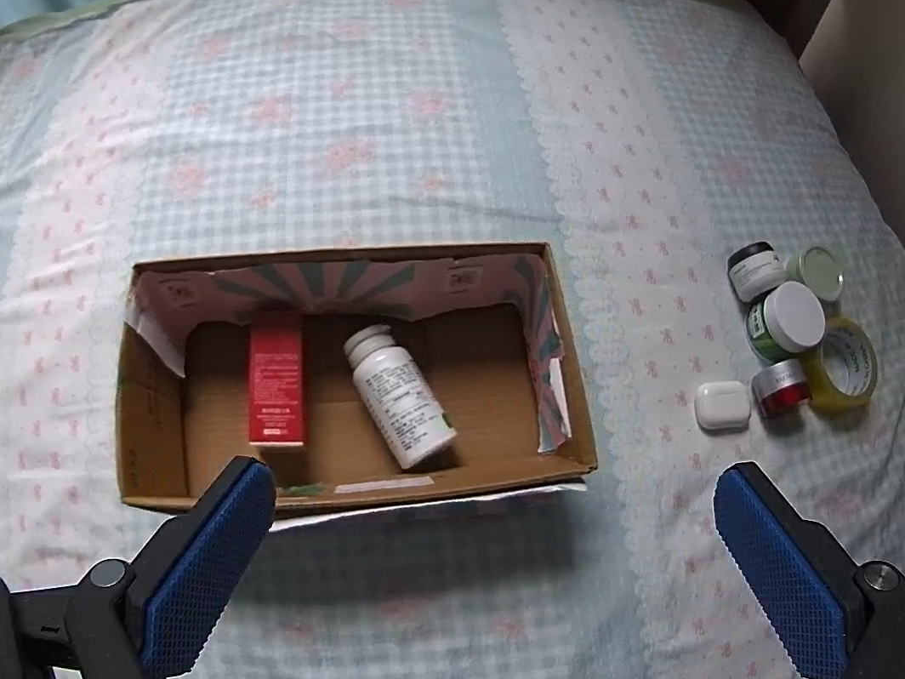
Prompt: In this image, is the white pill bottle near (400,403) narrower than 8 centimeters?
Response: Yes.

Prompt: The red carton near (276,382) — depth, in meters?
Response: About 0.364 meters.

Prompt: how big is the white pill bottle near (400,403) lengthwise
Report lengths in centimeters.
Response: About 11.0 centimeters.

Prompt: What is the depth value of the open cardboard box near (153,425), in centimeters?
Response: About 31.9 centimeters.

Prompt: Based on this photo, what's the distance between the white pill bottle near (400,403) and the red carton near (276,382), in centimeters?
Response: About 9.5 centimeters.

